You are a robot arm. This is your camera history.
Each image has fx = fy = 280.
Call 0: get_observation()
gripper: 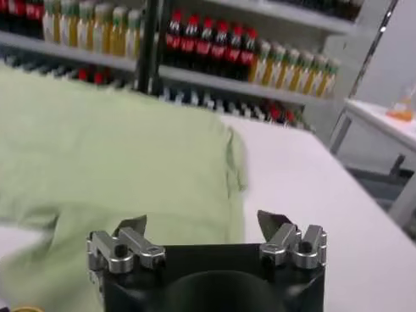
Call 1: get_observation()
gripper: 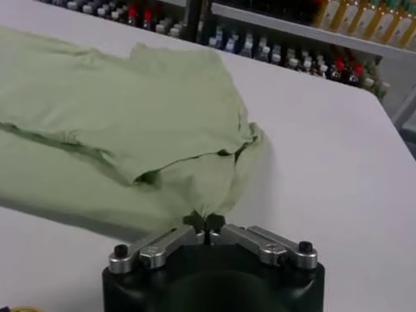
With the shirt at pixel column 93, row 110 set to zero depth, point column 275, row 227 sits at -0.067 meters.
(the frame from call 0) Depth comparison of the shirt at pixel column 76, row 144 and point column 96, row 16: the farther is point column 96, row 16.
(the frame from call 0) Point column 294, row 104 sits 1.660 meters from the camera.
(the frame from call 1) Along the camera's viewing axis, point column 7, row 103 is 0.320 meters out.
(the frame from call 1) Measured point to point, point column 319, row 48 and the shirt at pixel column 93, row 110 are 1.376 meters apart.
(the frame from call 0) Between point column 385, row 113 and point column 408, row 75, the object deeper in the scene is point column 408, row 75.
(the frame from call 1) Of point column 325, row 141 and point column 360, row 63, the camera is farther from point column 360, row 63.
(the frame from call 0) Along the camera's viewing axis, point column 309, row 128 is 1.499 meters out.
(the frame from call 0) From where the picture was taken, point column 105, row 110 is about 0.525 meters away.
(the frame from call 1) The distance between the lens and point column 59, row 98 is 0.346 meters.
